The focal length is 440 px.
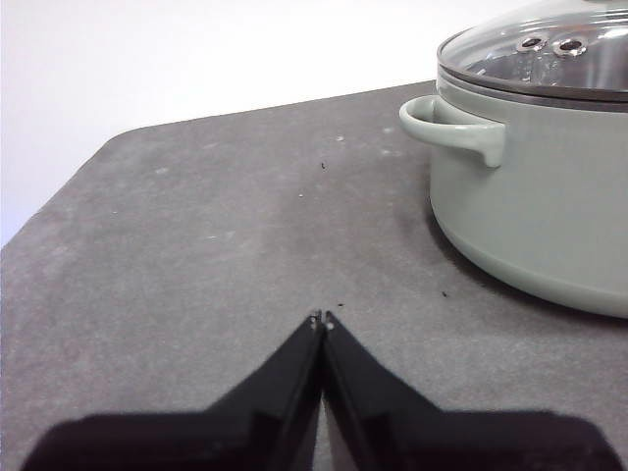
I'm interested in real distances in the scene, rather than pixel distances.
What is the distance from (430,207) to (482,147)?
0.543 ft

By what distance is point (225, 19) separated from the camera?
0.708 m

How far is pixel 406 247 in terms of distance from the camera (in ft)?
1.183

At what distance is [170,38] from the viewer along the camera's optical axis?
0.717m

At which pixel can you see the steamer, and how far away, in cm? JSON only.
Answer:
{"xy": [540, 196], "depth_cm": 23.9}

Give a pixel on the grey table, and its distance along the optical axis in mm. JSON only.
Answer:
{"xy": [196, 245], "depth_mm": 411}

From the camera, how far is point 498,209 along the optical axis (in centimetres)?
26.4

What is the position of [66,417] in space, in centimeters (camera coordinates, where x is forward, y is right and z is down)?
(26.7, -15.2, 10.9)

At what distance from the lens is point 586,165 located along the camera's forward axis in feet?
0.706

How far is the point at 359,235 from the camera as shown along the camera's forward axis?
1.268ft

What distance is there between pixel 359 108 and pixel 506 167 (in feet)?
1.548

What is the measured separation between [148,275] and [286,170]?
8.43 inches

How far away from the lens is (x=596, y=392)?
0.229 meters

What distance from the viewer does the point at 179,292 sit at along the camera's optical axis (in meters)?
0.354

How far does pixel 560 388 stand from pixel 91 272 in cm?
37.3

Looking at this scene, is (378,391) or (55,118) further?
(55,118)

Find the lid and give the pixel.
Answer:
(549, 49)

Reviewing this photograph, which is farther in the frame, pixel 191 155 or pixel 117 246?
pixel 191 155

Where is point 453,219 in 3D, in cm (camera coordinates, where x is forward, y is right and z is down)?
(31.2, 9.3, -1.2)

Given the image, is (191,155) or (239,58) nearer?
(191,155)
